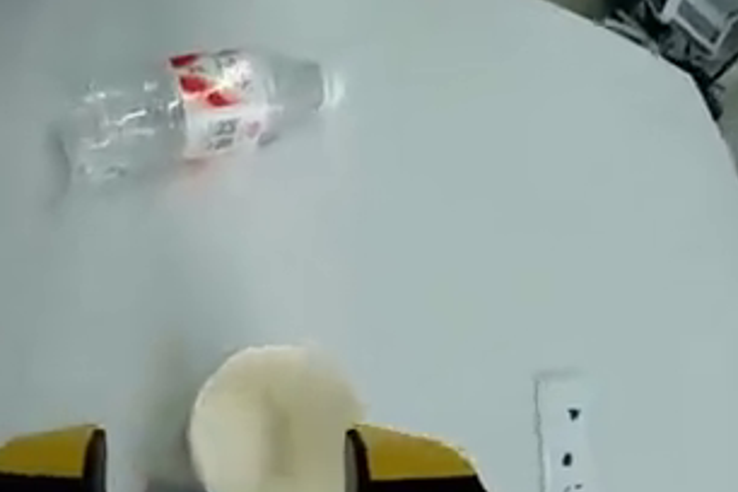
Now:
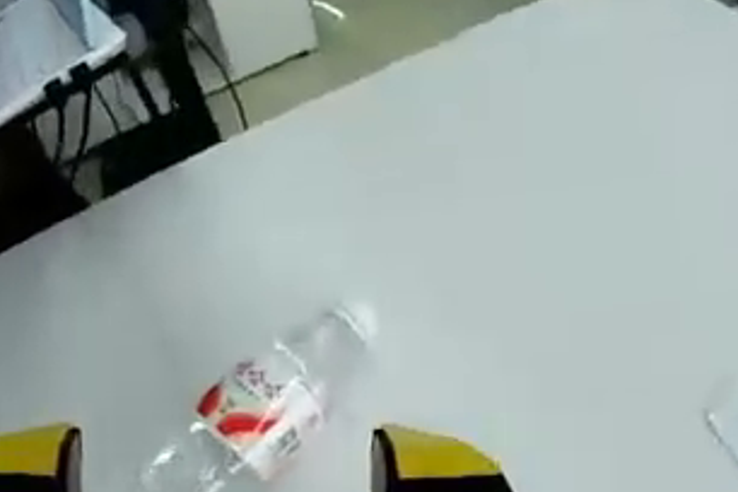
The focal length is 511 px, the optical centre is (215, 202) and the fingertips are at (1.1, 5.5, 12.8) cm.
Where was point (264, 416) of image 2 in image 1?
[221, 92]
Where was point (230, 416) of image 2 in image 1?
[194, 76]
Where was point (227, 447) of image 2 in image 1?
[177, 95]
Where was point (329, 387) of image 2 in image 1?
[282, 115]
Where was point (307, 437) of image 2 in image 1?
[240, 143]
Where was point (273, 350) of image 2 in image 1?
[256, 58]
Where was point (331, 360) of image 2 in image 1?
[293, 97]
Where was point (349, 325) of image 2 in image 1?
[322, 84]
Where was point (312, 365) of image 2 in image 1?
[278, 89]
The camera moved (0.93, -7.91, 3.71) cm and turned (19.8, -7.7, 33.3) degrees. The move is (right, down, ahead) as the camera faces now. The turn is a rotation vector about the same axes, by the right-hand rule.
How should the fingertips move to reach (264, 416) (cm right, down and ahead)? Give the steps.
In image 1: (221, 92)
Lens distortion: too large to triangulate
Estimated depth: about 23.7 cm
Right of the camera: about 2.4 cm
Down from the camera: about 10.6 cm
Offset = (right, down, depth) - fingertips = (2.4, 10.6, 23.7) - (1.1, 5.5, 12.8) = (1.3, 5.1, 10.9) cm
Between the fingers? no
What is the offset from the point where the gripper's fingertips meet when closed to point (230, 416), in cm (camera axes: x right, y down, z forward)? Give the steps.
In image 1: (194, 76)
Lens distortion: too large to triangulate
Estimated depth: about 24.0 cm
Right of the camera: about 0.7 cm
Down from the camera: about 10.7 cm
Offset = (right, down, depth) - fingertips = (0.7, 10.7, 24.0) - (1.1, 5.5, 12.8) = (-0.4, 5.2, 11.2) cm
Between the fingers? no
